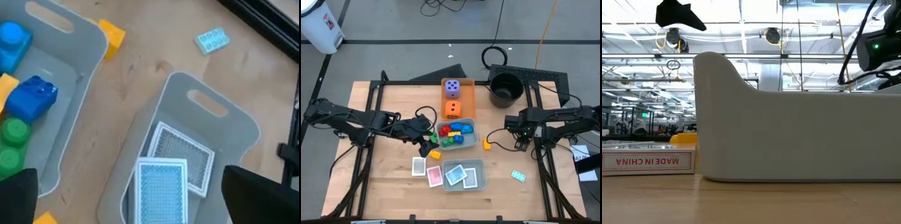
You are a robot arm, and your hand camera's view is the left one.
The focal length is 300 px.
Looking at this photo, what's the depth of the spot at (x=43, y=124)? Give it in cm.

Maybe 32.8 centimeters.

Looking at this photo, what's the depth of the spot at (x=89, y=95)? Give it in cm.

Maybe 37.6 centimeters.

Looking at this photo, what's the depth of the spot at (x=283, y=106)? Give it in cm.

Maybe 56.9 centimeters.

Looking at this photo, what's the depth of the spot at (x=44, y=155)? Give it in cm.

Maybe 31.6 centimeters.

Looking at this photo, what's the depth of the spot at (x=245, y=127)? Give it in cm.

Maybe 38.8 centimeters.

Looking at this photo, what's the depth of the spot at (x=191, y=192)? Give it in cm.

Maybe 39.4 centimeters.

